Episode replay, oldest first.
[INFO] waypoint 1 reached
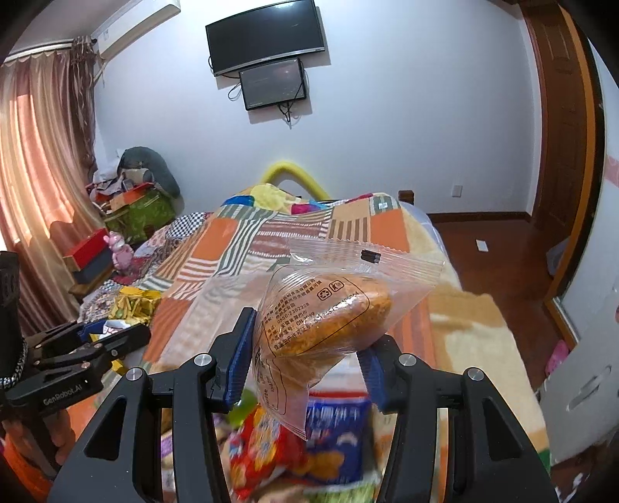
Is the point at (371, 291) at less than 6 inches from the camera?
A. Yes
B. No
A
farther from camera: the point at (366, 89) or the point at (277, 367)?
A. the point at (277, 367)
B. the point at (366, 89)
B
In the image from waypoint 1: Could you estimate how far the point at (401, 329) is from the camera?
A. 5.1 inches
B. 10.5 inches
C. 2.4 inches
B
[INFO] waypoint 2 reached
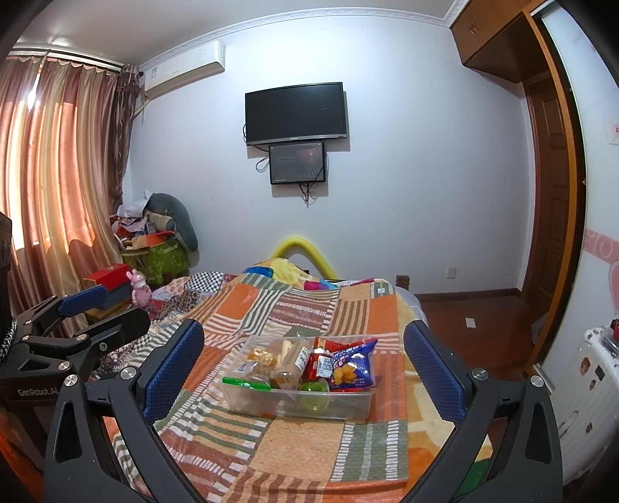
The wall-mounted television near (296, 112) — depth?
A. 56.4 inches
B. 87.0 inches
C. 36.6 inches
A
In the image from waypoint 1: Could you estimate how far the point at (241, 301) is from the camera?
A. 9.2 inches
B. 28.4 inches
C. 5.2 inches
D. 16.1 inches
D
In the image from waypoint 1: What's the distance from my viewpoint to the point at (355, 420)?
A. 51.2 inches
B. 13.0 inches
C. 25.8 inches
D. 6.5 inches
D
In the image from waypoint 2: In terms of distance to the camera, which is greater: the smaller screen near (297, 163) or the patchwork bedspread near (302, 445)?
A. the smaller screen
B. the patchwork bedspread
A
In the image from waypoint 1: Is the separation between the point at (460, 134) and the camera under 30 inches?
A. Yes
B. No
B
